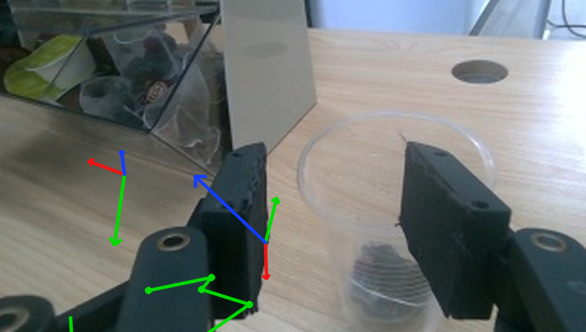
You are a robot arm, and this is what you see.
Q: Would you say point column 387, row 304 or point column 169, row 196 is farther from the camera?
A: point column 169, row 196
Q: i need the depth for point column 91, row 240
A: 277 mm
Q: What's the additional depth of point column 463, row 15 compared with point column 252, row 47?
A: 1351 mm
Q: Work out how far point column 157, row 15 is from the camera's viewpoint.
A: 267 mm
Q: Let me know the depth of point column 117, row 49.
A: 272 mm
